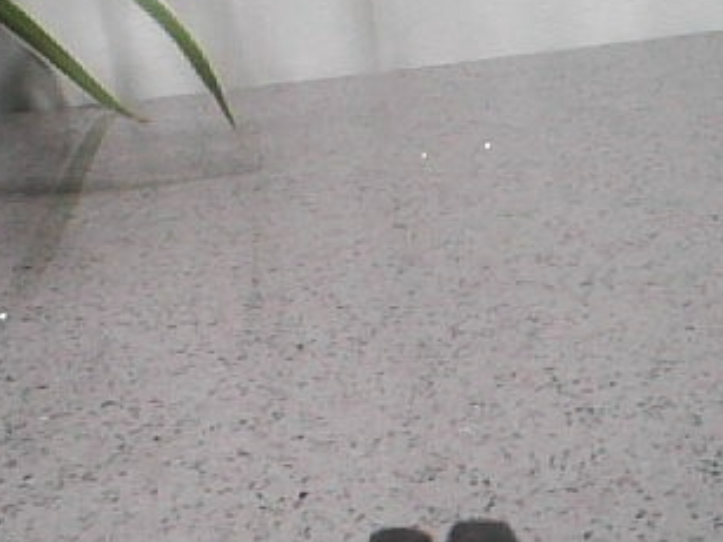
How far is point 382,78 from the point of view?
65.2cm

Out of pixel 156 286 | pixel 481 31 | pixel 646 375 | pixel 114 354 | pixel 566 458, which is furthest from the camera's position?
pixel 481 31

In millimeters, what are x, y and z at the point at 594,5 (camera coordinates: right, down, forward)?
(130, -147, 650)

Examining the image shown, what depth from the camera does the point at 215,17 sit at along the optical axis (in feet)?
2.17

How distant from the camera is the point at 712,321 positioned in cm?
35.3

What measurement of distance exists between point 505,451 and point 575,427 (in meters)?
0.02

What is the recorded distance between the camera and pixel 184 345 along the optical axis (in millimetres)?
390

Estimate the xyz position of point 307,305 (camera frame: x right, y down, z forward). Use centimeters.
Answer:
(-1.9, 1.2, 40.4)

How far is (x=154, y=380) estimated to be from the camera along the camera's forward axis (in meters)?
0.37

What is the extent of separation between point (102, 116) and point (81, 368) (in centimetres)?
30.1

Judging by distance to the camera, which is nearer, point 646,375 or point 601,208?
point 646,375

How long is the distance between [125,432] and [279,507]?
67 millimetres

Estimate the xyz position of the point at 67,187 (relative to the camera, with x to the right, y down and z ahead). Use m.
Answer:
(-0.137, -0.039, 0.557)

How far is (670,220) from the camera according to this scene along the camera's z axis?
1.401ft

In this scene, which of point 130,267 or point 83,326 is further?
point 130,267

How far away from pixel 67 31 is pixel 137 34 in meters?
0.04

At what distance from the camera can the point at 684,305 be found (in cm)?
36.5

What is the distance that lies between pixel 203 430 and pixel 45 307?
121mm

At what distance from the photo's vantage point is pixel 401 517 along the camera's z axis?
0.940 ft

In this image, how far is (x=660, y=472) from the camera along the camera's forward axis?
0.942 feet

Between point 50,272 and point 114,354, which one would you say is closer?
point 114,354

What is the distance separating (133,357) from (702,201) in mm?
219

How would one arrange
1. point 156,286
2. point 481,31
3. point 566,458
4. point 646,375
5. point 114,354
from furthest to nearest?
1. point 481,31
2. point 156,286
3. point 114,354
4. point 646,375
5. point 566,458
